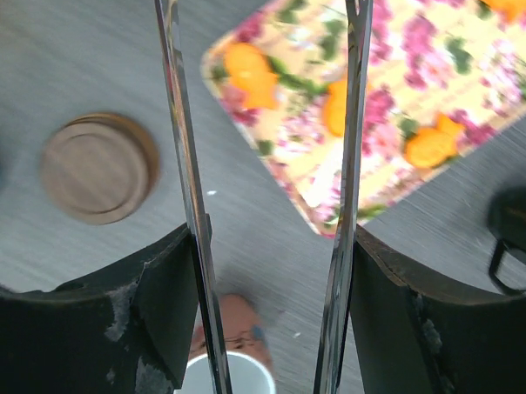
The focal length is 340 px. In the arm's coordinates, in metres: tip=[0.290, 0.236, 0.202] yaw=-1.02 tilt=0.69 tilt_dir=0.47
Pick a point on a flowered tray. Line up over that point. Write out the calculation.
Flowered tray: pixel (448, 56)
Going straight down, the gripper lands at: (263, 168)
Gap right in the image ≈ 0.171 m
Gap up in the image ≈ 0.106 m
Image right, in the arm's axes = (cos(yaw), sin(yaw)) = (cos(-1.02), sin(-1.02)) = (0.523, -0.852)
Image up, in the arm's axes = (-sin(yaw), cos(yaw)) = (0.852, 0.523)
Move = gap right × image right + gap up × image up = 0.171 × (0.523, -0.852) + 0.106 × (0.852, 0.523) = (0.180, -0.090) m
Target = tip + move = (0.290, 0.236) + (0.180, -0.090) = (0.470, 0.146) m
Length of the move = √(0.180² + (-0.090)²) = 0.201 m
Already lined up (within 0.02 m)? 0.201 ≥ 0.02, so no
